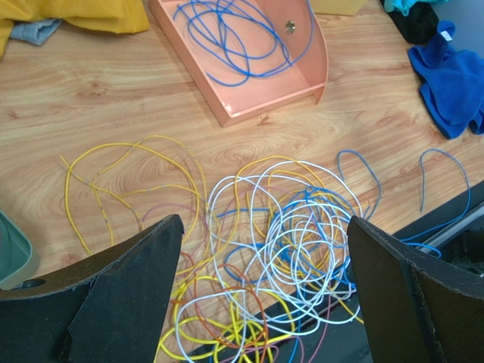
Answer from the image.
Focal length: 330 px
hmm, the orange tray at (240, 102)... left of my hand or right?
1) right 2) left
=> 2)
How deep is the orange tray at (240, 102) relative to the fingertips, in the gripper's pointing direction?
1) 107.3 cm 2) 12.8 cm 3) 52.8 cm 4) 26.0 cm
=> 4)
